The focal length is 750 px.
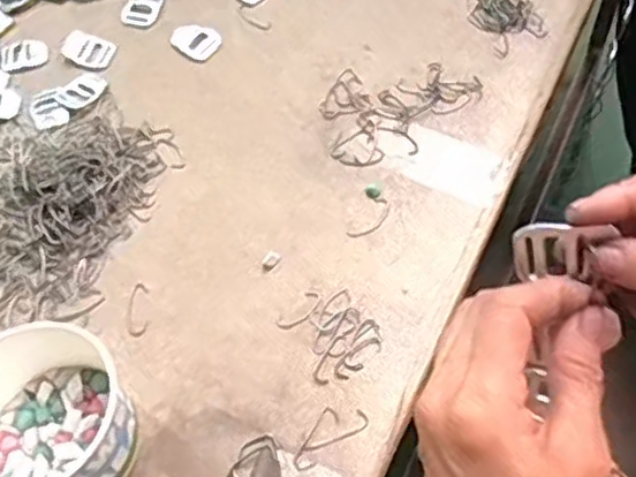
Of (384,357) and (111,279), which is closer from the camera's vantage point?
(384,357)

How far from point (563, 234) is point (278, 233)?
0.275m

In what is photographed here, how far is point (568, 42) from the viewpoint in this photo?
1.892 feet

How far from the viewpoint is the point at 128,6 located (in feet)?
2.106

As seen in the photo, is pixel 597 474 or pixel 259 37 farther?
pixel 259 37

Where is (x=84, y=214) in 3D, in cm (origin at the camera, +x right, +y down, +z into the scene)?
(-16.3, -1.7, 53.5)

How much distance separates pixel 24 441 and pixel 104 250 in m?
0.136

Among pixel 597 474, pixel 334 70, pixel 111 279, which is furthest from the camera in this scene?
pixel 334 70

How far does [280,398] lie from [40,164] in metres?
0.249

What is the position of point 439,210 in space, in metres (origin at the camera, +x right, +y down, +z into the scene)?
(0.084, -0.020, 0.518)

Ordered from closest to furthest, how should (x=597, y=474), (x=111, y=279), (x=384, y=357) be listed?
1. (x=597, y=474)
2. (x=384, y=357)
3. (x=111, y=279)

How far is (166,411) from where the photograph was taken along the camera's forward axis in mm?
473

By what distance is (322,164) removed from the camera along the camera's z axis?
21.55 inches

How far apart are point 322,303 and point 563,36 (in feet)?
0.956

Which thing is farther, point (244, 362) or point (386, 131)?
point (386, 131)

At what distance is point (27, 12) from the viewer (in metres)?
0.650

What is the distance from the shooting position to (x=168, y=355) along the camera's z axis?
19.34 inches

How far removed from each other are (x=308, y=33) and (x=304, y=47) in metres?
0.015

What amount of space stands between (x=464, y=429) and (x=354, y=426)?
0.205 metres

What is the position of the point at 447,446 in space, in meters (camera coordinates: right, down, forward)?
(0.045, 0.073, 0.265)

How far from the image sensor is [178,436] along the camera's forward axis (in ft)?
1.525

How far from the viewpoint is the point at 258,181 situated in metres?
0.545

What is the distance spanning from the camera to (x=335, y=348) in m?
0.479
